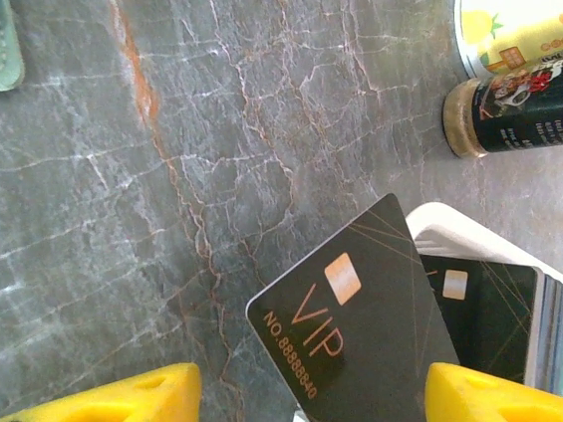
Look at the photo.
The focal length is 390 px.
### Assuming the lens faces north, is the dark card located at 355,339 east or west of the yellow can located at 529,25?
west

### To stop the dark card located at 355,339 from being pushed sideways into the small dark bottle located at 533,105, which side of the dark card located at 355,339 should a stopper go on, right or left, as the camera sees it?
right

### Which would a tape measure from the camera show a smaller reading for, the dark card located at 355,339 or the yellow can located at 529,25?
the dark card

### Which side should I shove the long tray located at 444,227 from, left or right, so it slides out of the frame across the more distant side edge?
right

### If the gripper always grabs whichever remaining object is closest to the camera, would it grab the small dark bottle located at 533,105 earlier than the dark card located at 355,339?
no

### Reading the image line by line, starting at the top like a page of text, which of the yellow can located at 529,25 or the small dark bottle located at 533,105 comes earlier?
the yellow can

